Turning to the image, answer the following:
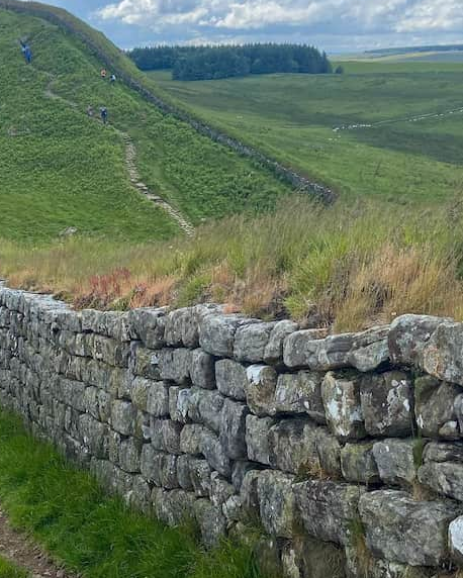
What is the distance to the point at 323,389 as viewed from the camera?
631cm

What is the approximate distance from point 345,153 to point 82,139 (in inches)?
845

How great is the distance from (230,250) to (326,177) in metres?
47.2

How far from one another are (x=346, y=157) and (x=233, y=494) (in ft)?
211

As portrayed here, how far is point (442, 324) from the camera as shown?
17.9 ft

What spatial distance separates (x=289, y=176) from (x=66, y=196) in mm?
14624

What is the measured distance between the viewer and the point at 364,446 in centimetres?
591

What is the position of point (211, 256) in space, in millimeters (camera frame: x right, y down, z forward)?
(-238, -379, 10205)

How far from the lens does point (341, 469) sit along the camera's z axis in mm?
6108

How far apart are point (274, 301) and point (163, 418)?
1.98m

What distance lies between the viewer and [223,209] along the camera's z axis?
53284mm

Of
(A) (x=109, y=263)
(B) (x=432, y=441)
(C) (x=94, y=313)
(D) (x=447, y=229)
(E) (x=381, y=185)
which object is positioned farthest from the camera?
(E) (x=381, y=185)

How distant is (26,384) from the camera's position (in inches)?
549

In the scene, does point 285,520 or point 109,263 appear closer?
point 285,520

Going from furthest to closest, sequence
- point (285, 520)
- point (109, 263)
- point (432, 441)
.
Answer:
point (109, 263) → point (285, 520) → point (432, 441)

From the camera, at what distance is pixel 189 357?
27.5ft

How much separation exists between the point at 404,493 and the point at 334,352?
1.17 metres

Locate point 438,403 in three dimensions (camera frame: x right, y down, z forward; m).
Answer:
(1.25, 0.70, 5.41)

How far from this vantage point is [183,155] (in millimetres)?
63255

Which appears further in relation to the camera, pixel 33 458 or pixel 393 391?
pixel 33 458

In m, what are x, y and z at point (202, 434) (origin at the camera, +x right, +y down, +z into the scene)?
(-0.27, 1.36, 8.10)

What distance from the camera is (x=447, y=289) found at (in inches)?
258

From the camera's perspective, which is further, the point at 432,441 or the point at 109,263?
the point at 109,263
